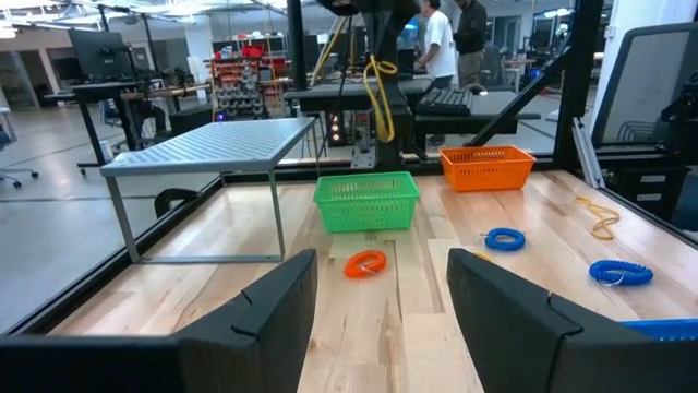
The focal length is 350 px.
Robot, how far forward along the approach axis is the grey perforated stand near <229, 146> from your fingertips? No need to be exact.
=> around 38 centimetres
Give the horizontal offset in the image from the fingertips to the grey perforated stand near <229, 146>. No need to be exact.
=> left 18 centimetres
